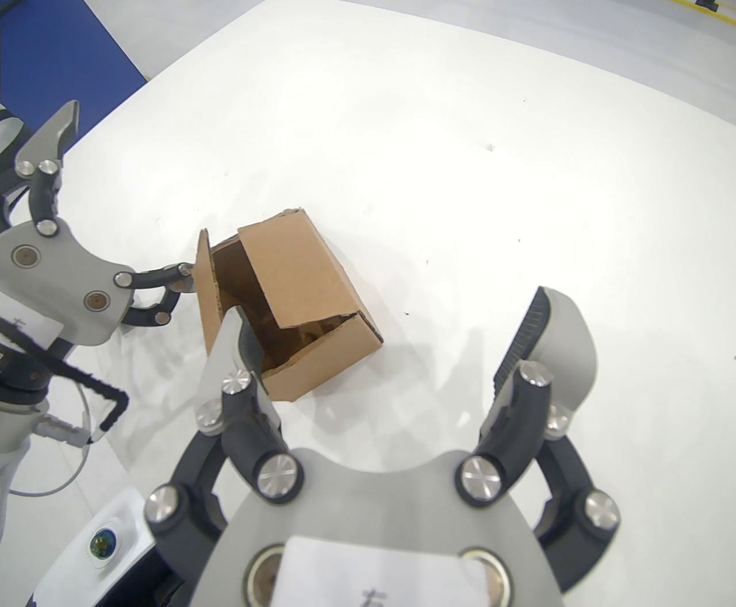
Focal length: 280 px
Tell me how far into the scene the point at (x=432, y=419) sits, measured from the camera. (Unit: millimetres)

181 mm.

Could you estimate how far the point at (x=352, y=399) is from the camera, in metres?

0.191 m.

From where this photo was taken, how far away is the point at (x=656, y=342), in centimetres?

18.5 cm.

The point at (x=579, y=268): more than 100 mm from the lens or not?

Yes.

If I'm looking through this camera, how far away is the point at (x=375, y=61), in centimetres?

34.0 cm.

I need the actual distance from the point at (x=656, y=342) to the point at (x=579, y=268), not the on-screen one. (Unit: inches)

2.8 in.

